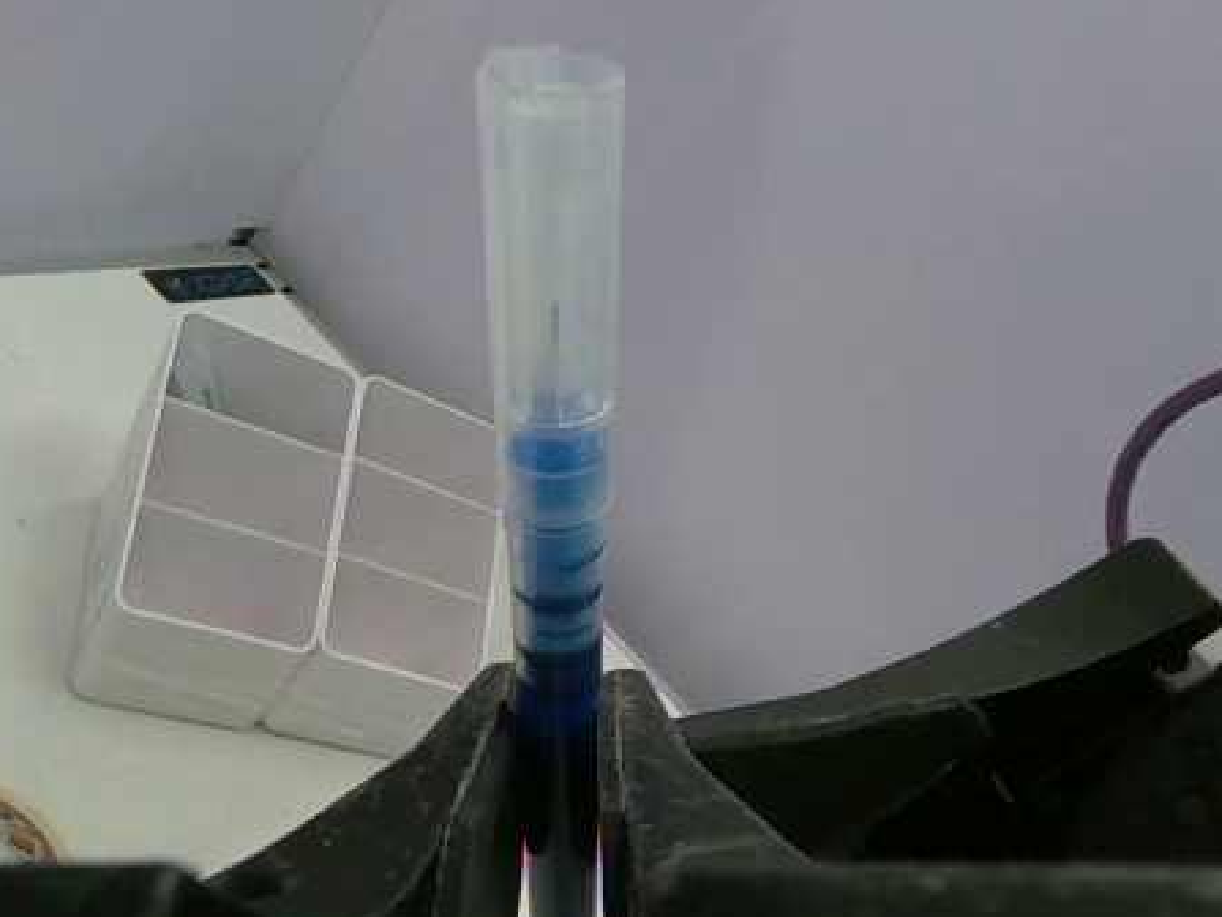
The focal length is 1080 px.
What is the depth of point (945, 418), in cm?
70.6
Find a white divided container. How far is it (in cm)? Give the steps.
Position in the image: (396, 650)
Edge pixels: (357, 746), (454, 410)
Size in pixels = sqrt((454 - 357)^2 + (746 - 410)^2) = 350 px
True size ≈ 19.4 cm
Distance from the camera = focal length * true size / size in pixels = 1080 * 19.4 / 350 = 59.9 cm
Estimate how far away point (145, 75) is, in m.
0.684
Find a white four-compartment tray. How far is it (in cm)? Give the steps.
Position in the image: (293, 541)
Edge pixels: (264, 719), (334, 360)
Size in pixels = sqrt((334 - 264)^2 + (719 - 360)^2) = 366 px
True size ≈ 19.1 cm
Distance from the camera = focal length * true size / size in pixels = 1080 * 19.1 / 366 = 56.4 cm
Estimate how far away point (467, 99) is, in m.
0.791
